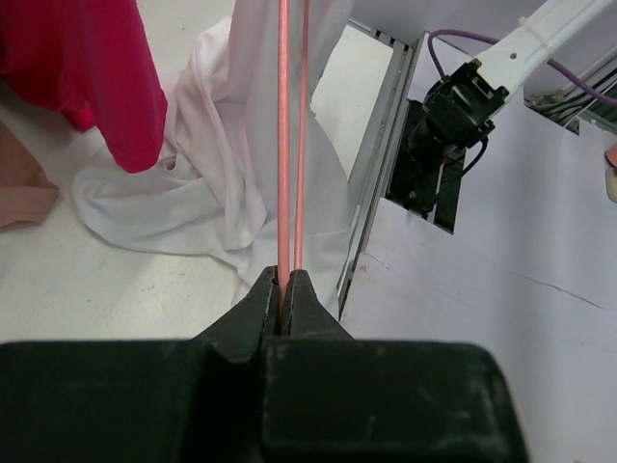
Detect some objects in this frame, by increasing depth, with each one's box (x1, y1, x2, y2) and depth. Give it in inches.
red cloth: [0, 0, 167, 173], 9.6 in
pink cloth: [0, 122, 59, 232], 14.0 in

